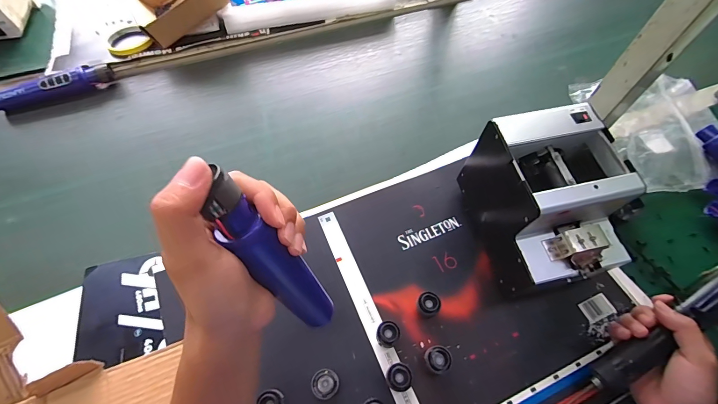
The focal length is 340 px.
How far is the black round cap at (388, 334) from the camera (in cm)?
41.1
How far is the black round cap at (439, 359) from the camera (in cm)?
39.9
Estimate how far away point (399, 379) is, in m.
0.37
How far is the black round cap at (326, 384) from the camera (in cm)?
38.5
